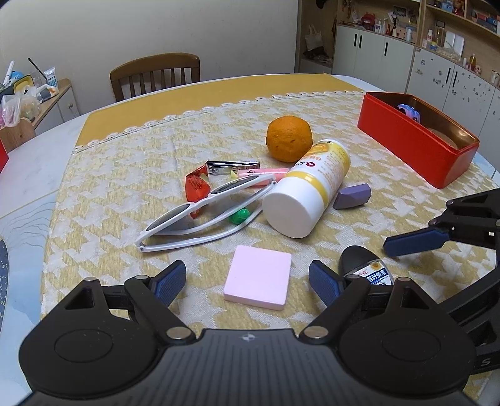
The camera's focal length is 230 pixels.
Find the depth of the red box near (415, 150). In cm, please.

25.7 cm

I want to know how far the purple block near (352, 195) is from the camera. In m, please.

0.202 m

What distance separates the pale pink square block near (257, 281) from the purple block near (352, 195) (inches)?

4.7 in

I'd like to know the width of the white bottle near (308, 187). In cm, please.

4.4 cm

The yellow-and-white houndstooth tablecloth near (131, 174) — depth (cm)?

25.5 cm

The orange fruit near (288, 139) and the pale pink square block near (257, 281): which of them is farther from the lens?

the orange fruit

